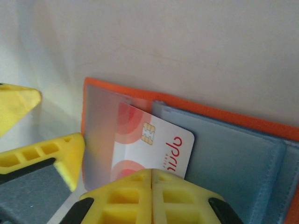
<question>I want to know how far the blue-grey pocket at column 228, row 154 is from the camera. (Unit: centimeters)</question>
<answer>8.5</answer>
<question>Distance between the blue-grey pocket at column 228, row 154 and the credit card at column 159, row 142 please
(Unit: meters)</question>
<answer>0.040</answer>
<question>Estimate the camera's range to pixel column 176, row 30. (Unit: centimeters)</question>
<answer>9.7</answer>
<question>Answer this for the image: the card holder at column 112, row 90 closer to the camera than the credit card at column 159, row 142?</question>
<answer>No</answer>
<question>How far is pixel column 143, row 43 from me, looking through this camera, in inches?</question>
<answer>4.4</answer>
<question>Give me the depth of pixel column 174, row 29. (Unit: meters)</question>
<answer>0.098</answer>
